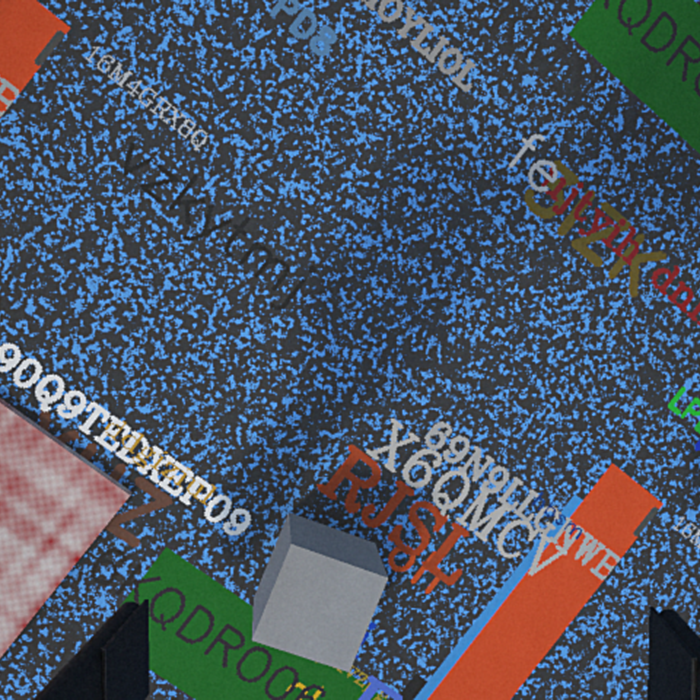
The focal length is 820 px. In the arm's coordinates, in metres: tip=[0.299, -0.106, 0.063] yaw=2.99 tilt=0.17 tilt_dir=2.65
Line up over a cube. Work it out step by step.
Cube: at (318, 592)
Spot straight below the gripper: (373, 579)
Gap right in the image: about -0.015 m
Gap up in the image: about 0.007 m
Image right, in the arm's axes = (cos(yaw), sin(yaw)) = (cos(2.99), sin(2.99)) = (-0.989, 0.151)
Image up, in the arm's axes = (-sin(yaw), cos(yaw)) = (-0.151, -0.989)
Move = gap right * image right + gap up * image up = -0.015 * (-0.989, 0.151) + 0.007 * (-0.151, -0.989) = (0.014, -0.009) m
New position = tip + move = (0.299, -0.106) + (0.014, -0.009) = (0.313, -0.115) m
Distance to move = sqrt(0.014^2 + (-0.009)^2) = 0.017 m
Lined up before the move (within 0.02 m)? 0.017 < 0.02, so yes
